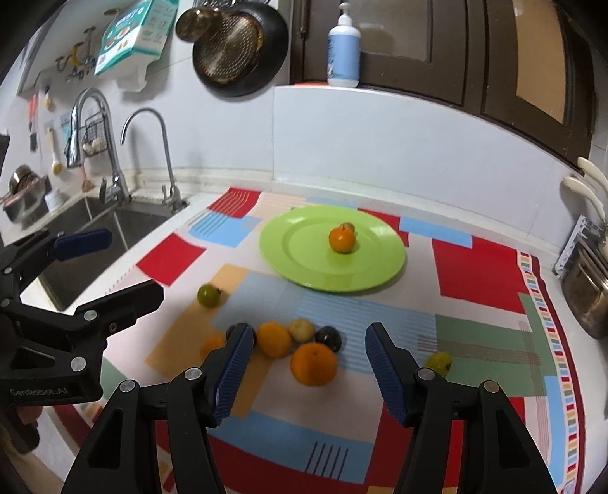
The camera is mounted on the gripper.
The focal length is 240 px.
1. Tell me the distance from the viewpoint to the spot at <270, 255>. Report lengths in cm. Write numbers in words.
thirty-two centimetres
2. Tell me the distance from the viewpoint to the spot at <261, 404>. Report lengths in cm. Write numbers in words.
seventeen centimetres
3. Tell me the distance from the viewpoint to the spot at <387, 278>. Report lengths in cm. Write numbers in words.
twenty-nine centimetres
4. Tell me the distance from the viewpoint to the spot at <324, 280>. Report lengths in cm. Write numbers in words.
twenty-nine centimetres
